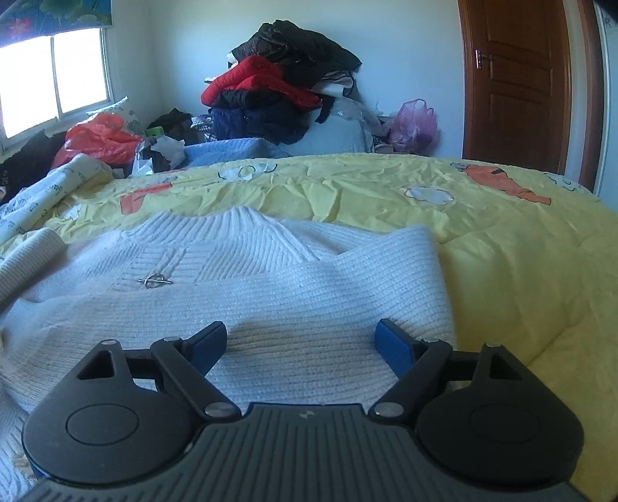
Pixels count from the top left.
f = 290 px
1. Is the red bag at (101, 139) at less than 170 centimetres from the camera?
Yes.
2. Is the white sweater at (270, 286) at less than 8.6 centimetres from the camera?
No.
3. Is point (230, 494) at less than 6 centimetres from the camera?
Yes.
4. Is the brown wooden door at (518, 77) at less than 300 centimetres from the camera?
Yes.
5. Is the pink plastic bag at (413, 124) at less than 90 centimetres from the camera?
No.
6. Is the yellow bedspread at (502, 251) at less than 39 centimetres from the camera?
Yes.
